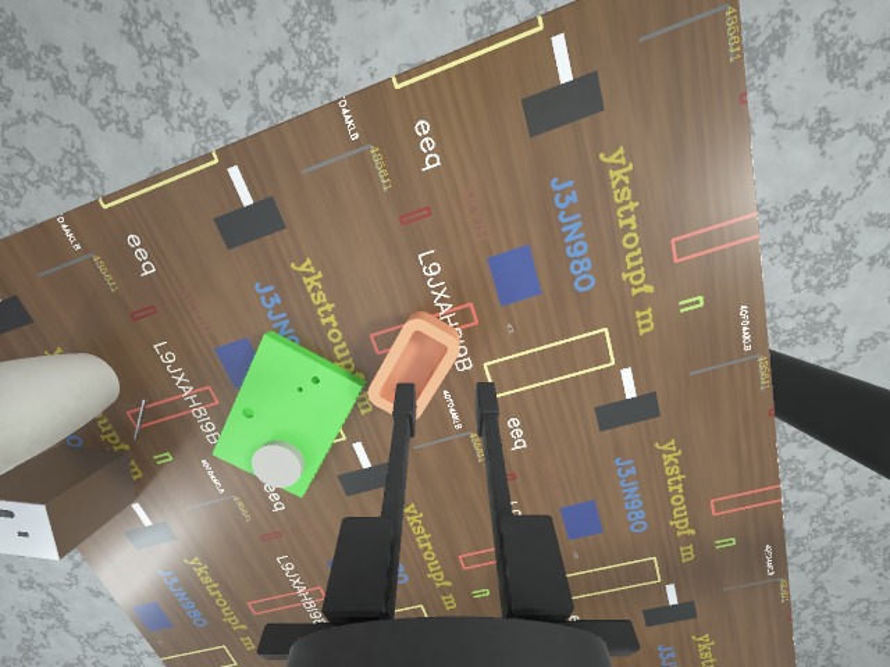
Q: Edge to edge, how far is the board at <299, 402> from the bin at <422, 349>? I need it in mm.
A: 8 mm
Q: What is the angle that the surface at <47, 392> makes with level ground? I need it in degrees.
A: 85°
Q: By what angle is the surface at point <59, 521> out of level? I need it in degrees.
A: 90°
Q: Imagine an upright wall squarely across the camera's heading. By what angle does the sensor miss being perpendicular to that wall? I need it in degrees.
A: 16°
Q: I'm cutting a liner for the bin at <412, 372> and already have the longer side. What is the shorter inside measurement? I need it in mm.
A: 28 mm
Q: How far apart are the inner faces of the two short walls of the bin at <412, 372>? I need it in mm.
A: 62 mm
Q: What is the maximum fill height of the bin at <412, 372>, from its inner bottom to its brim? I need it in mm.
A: 18 mm
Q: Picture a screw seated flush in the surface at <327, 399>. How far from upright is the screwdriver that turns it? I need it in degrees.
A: 0°
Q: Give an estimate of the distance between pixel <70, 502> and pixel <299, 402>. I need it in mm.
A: 195 mm
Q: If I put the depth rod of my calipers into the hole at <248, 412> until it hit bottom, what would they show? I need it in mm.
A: 4 mm
